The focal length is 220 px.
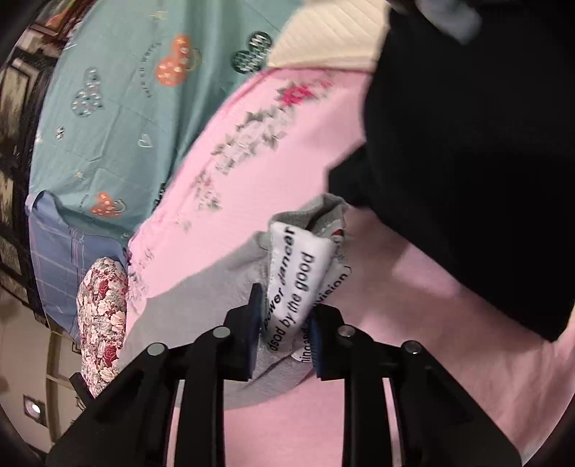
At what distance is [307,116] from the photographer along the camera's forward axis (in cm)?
29.6

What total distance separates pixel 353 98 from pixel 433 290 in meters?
0.260

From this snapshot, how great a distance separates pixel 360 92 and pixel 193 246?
37.5 cm

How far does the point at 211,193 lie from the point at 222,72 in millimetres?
389

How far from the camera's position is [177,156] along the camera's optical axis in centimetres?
61.5

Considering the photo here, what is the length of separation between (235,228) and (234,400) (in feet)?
0.704

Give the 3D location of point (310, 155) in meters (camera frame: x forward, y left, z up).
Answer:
(0.255, -0.031, 0.096)

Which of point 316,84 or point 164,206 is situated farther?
point 164,206

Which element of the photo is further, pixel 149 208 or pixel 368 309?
pixel 149 208

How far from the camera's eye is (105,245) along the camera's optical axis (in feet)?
2.343

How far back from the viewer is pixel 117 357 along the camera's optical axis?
52.7cm

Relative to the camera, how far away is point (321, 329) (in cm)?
8.1

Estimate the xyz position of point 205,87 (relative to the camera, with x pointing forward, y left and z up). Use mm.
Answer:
(494, 226, 418)

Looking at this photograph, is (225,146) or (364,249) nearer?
(364,249)

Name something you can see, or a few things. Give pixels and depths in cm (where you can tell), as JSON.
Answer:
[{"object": "white label", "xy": [293, 283], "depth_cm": 8.7}, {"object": "dark garment", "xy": [467, 161]}]

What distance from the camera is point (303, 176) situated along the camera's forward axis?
246mm

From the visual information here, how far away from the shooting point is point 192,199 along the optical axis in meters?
0.477

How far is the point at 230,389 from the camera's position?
0.558ft
